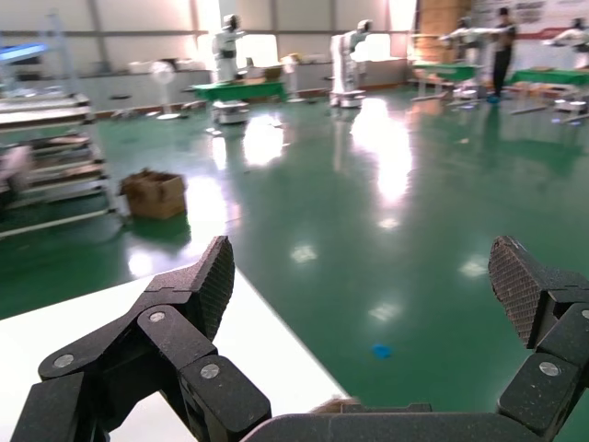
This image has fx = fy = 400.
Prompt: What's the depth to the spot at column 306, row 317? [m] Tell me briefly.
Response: Roughly 2.08 m from the viewpoint.

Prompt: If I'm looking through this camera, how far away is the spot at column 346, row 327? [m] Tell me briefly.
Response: Estimated at 1.99 m.

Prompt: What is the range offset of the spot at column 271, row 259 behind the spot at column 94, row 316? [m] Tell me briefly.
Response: 1.68 m farther.

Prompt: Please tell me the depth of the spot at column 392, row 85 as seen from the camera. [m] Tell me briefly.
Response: It's about 10.34 m away.

